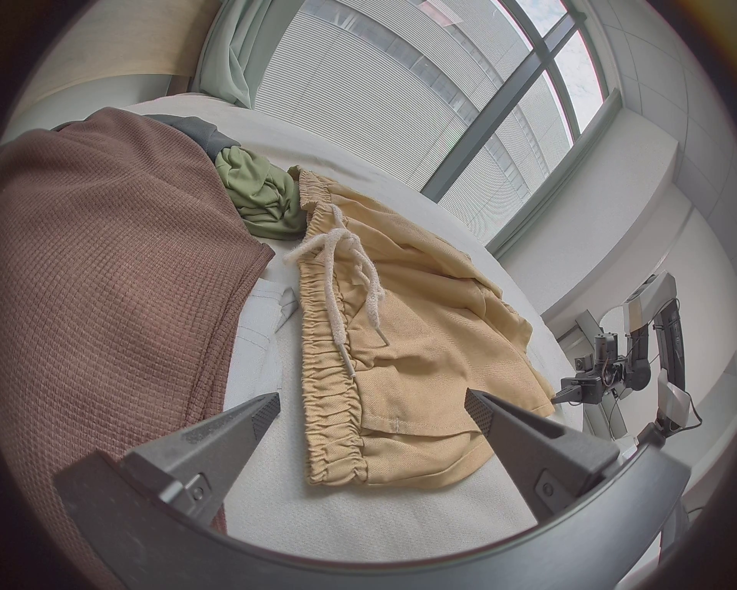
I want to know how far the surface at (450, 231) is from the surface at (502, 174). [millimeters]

1230 mm

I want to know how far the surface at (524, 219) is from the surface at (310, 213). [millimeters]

2164 mm

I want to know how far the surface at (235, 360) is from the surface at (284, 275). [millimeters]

82 mm

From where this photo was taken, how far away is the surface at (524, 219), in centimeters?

151.6 cm

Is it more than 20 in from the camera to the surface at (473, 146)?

yep

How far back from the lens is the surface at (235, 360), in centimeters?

8.0 cm

